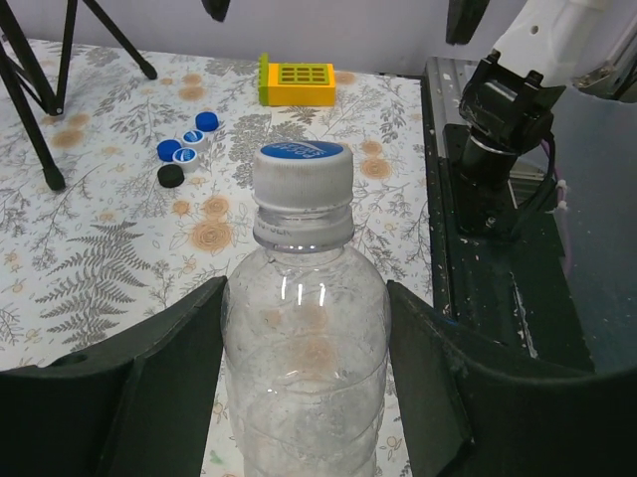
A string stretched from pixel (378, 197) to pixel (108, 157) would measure 34.0 cm.
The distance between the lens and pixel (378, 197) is 46.5 cm.
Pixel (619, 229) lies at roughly 45.1 cm from the camera.
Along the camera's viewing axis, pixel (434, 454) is 8.8 cm out.
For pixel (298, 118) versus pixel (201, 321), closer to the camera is pixel (201, 321).
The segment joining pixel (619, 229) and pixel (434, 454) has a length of 49.7 cm.
